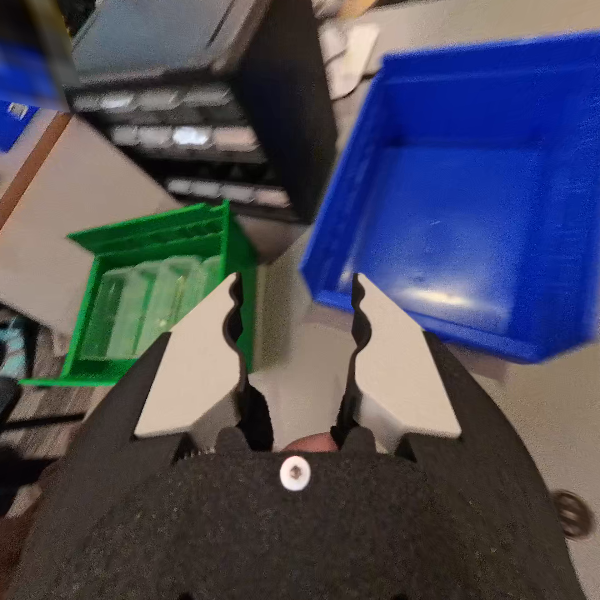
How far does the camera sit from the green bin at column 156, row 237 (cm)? 36.6
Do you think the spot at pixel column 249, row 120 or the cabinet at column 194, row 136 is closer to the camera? spot at pixel column 249, row 120
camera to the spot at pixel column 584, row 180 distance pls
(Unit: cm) 21.4
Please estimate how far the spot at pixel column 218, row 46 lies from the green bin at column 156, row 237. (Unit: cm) 25.2
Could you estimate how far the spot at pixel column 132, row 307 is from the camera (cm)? 38.9
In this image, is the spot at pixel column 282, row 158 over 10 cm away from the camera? yes
